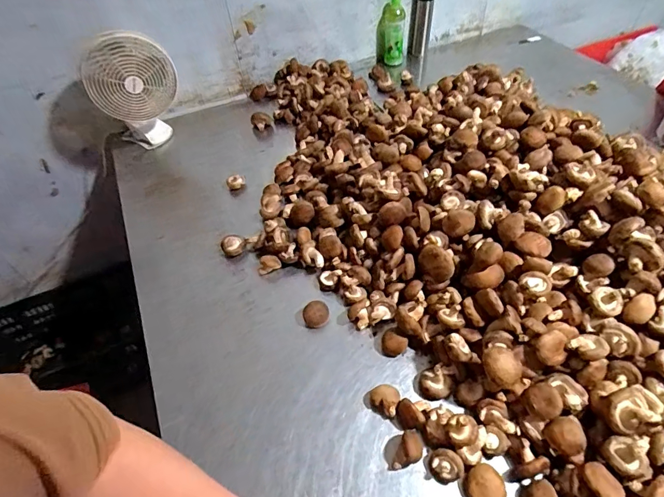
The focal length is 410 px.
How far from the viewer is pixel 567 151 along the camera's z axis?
789 mm

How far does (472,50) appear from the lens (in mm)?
1436

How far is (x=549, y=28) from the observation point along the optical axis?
1616 mm

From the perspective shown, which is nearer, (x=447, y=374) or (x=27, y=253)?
(x=447, y=374)

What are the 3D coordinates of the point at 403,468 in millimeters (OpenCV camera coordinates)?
(107, 332, 613)

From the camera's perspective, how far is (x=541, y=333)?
622mm

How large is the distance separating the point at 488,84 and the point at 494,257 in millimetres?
618

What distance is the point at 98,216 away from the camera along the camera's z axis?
1357 mm

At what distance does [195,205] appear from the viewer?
100.5 cm

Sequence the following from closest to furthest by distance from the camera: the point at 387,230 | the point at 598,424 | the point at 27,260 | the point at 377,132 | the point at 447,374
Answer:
the point at 598,424 < the point at 447,374 < the point at 387,230 < the point at 377,132 < the point at 27,260

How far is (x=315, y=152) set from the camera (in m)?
1.048

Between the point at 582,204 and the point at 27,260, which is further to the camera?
the point at 27,260

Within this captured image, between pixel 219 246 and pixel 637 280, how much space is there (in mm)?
776

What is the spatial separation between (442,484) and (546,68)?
1306 mm

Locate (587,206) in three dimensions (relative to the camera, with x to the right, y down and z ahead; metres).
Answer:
(0.440, -0.072, 0.701)

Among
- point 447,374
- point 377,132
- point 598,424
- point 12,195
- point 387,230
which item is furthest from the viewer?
point 12,195

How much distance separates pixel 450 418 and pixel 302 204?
53.0 centimetres

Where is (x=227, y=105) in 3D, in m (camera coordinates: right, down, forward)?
(-0.330, -0.450, 1.293)

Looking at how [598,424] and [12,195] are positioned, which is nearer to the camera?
[598,424]

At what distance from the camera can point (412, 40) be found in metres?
1.365

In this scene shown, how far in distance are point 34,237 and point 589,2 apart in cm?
216.3

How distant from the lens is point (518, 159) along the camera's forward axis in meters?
0.784

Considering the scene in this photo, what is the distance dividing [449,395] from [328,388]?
0.657 feet
